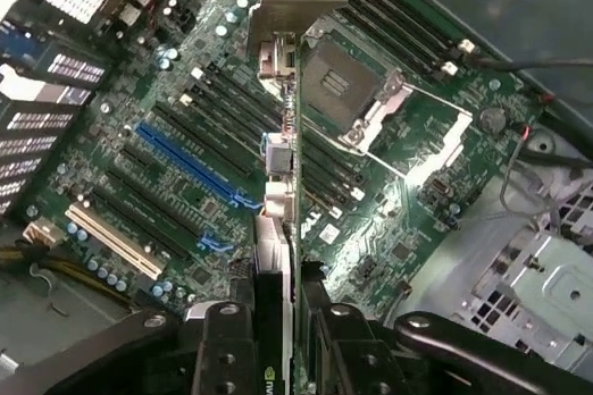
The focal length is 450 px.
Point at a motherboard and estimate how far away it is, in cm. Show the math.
Position in the image: (151, 185)
Edges: (114, 29), (423, 262)
Apparent size = √((423 - 114)² + (262 - 29)²) = 387 px
Real size ≈ 29.7 cm
Depth = focal length × real size / apparent size = 450 × 29.7 / 387 = 34.5 cm
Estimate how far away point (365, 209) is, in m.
0.348
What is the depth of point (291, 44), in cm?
14.3
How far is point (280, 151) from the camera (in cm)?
14.9
